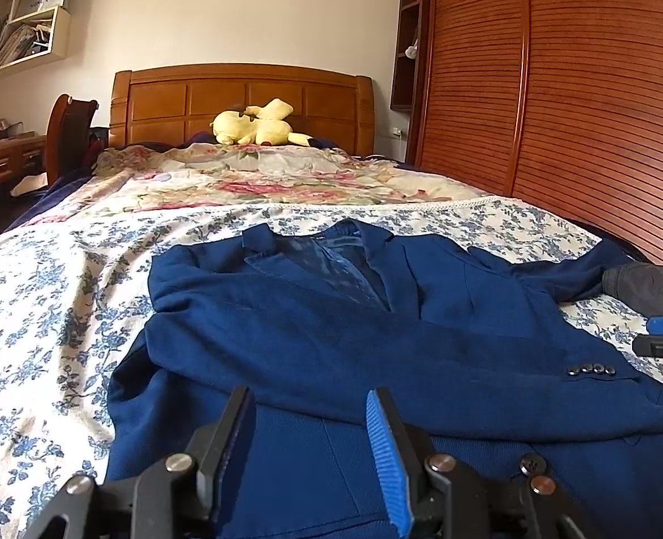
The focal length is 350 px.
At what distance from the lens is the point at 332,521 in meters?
0.125

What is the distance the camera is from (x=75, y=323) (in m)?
0.261

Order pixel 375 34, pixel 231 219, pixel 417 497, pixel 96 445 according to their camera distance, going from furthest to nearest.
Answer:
1. pixel 375 34
2. pixel 231 219
3. pixel 96 445
4. pixel 417 497

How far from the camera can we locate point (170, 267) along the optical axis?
35.5cm

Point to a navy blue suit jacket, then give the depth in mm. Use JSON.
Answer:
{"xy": [373, 339], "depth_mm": 284}

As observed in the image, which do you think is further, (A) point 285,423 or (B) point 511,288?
(B) point 511,288

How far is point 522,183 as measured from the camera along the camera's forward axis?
1083 mm

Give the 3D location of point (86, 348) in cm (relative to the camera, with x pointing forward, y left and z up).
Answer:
(24.0, 21.3, -6.4)

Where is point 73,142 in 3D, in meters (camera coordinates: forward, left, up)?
(1.000, 0.980, 0.527)

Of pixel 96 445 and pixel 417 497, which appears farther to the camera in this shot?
pixel 96 445

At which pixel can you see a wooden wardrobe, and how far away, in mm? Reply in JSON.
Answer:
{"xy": [570, 91], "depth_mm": 806}

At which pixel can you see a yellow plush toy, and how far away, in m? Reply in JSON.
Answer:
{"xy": [255, 125], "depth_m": 1.565}

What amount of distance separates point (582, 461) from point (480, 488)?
0.174 metres

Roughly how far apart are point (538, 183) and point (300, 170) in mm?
919

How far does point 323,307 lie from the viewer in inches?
12.30

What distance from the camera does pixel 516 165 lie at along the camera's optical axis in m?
1.106

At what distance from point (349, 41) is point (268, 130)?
86.5 cm

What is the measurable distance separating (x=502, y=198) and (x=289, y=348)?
84.2 centimetres

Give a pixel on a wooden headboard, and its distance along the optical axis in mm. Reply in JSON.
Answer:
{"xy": [238, 102], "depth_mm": 1646}

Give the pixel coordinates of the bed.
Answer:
(8, 339)

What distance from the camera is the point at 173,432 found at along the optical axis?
0.169 m

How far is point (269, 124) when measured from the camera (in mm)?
1583
